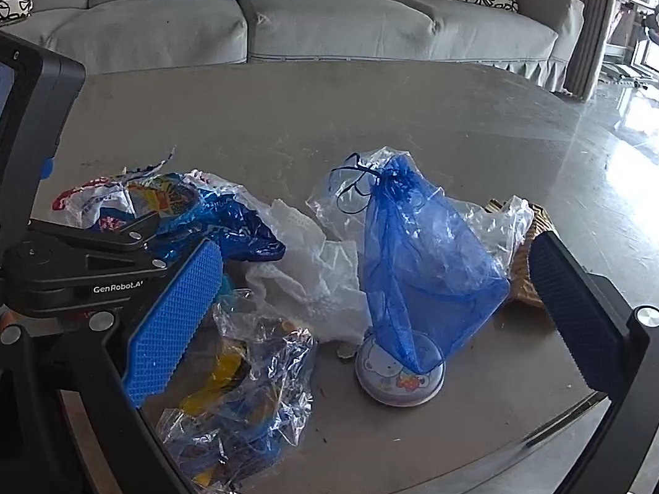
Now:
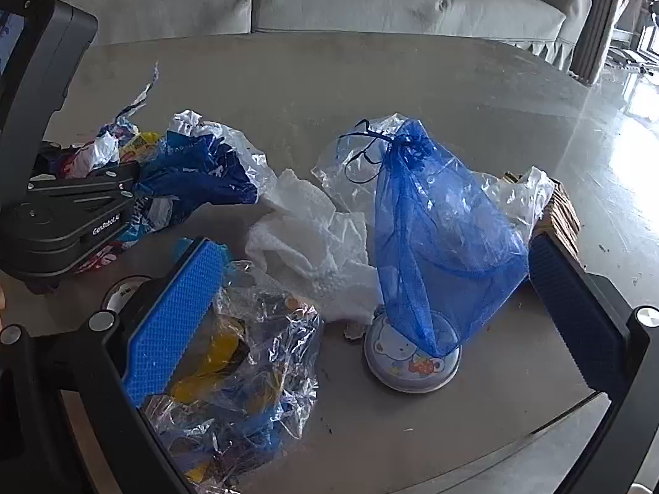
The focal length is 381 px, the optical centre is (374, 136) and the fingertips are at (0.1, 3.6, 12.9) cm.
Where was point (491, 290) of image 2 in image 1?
[474, 311]
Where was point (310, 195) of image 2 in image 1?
[304, 226]
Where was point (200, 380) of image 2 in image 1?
[207, 395]
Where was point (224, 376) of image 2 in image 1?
[228, 391]
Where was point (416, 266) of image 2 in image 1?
[399, 292]
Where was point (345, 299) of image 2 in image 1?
[337, 321]
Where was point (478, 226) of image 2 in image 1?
[462, 253]
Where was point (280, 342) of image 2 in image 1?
[278, 361]
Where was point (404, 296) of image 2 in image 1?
[389, 319]
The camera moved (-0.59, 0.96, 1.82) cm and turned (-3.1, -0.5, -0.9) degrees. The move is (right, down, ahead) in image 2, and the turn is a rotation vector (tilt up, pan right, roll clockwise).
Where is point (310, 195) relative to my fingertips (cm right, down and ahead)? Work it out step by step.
In image 1: (304, 226)
Lens distortion: small
With the camera's turn undone = (304, 226) rotated by (3.1, 0.5, 0.9) degrees = (307, 203)
Disparity in y = 203 - 195 = 8 px, too small to triangulate
Depth ≈ 26.1 cm
Right of the camera ≈ -4.5 cm
Down from the camera ≈ 4.2 cm
From the fingertips = (right, down, depth) - fingertips = (-4.5, 4.2, 26.1) - (0.1, 3.6, 12.9) = (-4.6, 0.6, 13.2) cm
Between the fingers? no
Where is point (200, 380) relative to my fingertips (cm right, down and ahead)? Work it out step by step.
In image 1: (207, 395)
Lens distortion: too large to triangulate
Depth ≈ 12.9 cm
Right of the camera ≈ -7.7 cm
Down from the camera ≈ 10.8 cm
From the fingertips = (right, down, depth) - fingertips = (-7.7, 10.8, 12.9) - (0.1, 3.6, 12.9) = (-7.8, 7.2, 0.0) cm
Between the fingers? no
